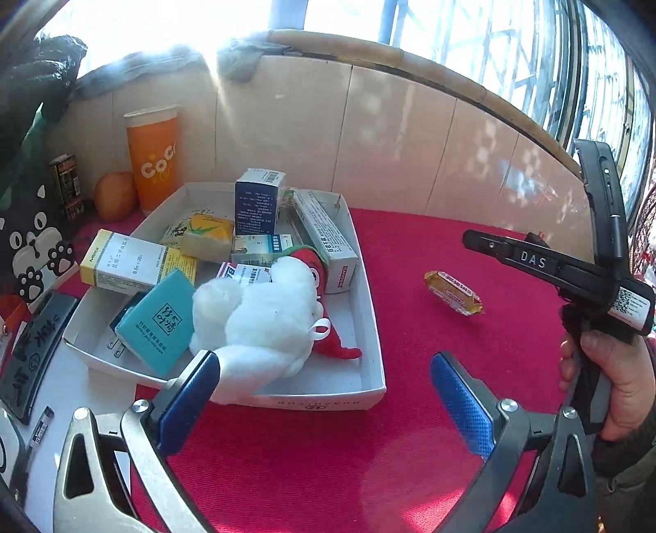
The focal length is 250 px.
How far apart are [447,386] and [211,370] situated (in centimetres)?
10.0

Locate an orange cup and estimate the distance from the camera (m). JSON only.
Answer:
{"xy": [153, 164], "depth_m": 0.268}

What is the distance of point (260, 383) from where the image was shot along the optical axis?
12.7cm

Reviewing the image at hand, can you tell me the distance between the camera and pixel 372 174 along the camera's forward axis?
0.407 metres

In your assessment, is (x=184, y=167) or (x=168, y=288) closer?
(x=168, y=288)

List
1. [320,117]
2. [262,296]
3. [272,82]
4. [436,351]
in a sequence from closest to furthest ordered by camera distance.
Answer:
1. [262,296]
2. [436,351]
3. [272,82]
4. [320,117]

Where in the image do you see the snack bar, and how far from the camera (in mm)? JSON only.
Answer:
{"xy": [453, 293], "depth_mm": 244}

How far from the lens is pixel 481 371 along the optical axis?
206mm

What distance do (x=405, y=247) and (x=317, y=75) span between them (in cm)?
29.8

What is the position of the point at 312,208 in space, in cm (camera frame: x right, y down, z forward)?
(-1.6, -8.7, 30.7)

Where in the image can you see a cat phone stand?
[35, 246]

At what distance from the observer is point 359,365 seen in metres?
0.199

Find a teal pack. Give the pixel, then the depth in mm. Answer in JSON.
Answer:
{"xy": [158, 317], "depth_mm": 154}

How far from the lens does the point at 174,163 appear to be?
1.002 ft

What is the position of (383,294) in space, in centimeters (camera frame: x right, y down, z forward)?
(6.5, 1.8, 27.6)

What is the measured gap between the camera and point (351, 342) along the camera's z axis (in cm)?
21.6

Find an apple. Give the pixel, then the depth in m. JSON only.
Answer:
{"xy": [115, 196], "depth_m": 0.269}

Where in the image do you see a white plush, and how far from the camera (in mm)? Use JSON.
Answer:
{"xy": [254, 319], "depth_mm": 144}

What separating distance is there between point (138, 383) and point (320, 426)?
0.143 metres

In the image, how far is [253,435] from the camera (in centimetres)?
14.5

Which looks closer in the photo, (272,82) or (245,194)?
(245,194)

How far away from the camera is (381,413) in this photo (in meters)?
0.171

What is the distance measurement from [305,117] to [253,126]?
3.15 inches
